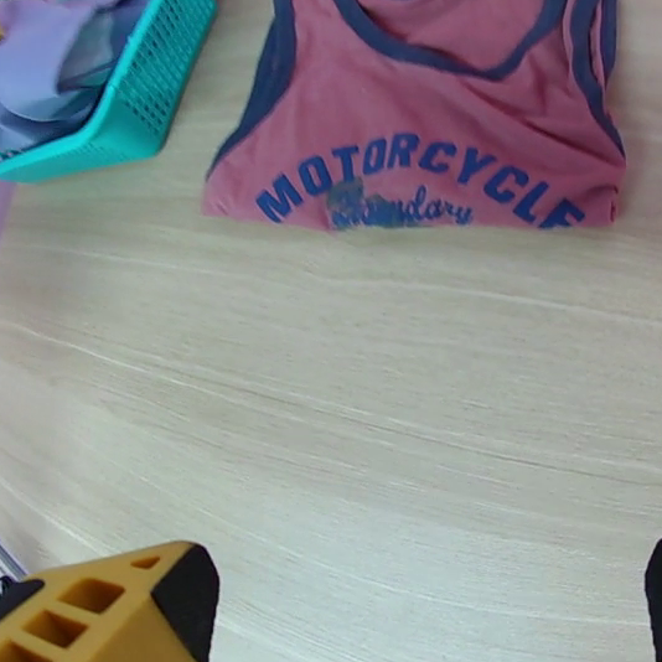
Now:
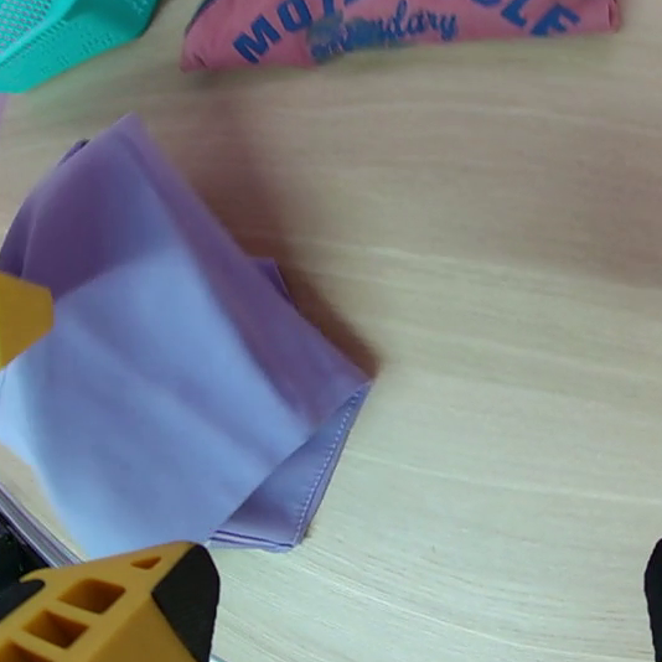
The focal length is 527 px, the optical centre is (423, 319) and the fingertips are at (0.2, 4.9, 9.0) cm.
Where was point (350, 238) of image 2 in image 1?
[368, 407]
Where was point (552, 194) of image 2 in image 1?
[550, 380]
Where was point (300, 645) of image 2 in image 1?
out of view
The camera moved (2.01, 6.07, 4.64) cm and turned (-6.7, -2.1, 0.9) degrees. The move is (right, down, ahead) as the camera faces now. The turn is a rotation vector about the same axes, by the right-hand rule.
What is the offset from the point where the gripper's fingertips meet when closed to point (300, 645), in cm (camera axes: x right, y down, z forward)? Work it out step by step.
In image 1: out of view, so can't triangulate
Estimated depth: about 26.6 cm
Right of the camera: about -7.5 cm
Down from the camera: about 20.0 cm
Offset = (right, down, depth) - fingertips = (-7.5, 20.0, 26.6) - (0.2, 4.9, 9.0) = (-7.7, 15.1, 17.6) cm
Is that point where the fingertips would close? no
